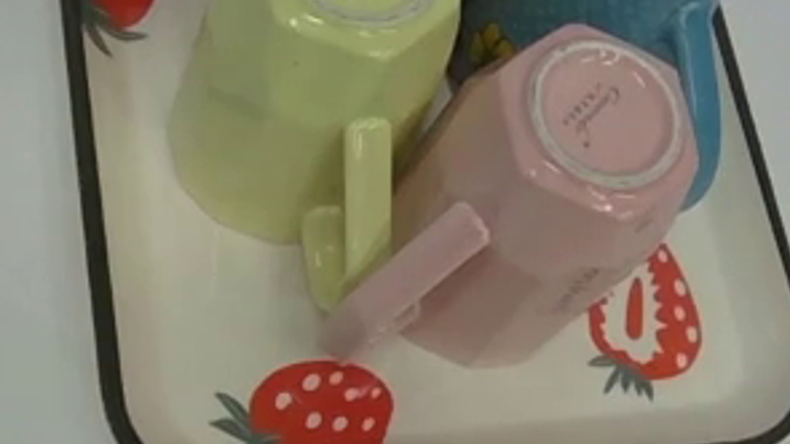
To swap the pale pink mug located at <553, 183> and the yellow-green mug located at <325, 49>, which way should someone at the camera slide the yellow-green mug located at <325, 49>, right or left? right
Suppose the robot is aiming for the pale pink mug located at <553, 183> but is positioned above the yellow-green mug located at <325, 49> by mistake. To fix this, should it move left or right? right
